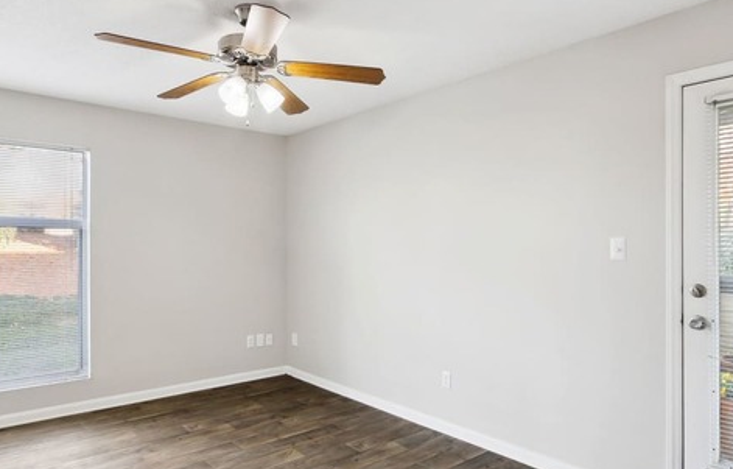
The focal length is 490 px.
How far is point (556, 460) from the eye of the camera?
9.56ft

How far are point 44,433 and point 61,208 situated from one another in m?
1.67

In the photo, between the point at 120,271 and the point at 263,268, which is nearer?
the point at 120,271

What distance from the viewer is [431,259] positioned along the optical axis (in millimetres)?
3660

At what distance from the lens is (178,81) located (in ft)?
11.1

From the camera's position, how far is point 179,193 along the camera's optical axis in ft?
14.2

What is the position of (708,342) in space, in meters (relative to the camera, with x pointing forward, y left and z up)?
(2.39, -1.60, -0.50)

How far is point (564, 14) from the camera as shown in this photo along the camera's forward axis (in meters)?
2.50

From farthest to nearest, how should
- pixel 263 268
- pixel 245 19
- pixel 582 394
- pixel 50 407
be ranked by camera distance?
pixel 263 268
pixel 50 407
pixel 582 394
pixel 245 19

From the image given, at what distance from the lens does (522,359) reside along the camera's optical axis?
3.10 meters

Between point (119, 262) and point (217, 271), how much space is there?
875mm

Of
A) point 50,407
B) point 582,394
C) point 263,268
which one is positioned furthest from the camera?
point 263,268

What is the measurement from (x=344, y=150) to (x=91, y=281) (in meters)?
2.37

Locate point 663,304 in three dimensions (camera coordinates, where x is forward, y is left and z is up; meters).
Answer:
(2.52, -1.47, -0.35)

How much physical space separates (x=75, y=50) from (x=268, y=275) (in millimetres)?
2703

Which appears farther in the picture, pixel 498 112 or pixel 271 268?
pixel 271 268

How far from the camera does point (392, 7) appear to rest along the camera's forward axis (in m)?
2.37

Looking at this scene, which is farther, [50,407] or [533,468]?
[50,407]

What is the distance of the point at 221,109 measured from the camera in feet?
13.4

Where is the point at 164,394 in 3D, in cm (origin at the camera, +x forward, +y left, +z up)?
(420, 176, -139)

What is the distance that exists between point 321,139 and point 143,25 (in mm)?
2286

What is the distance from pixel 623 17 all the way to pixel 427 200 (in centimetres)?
164

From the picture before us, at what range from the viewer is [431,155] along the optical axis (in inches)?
144
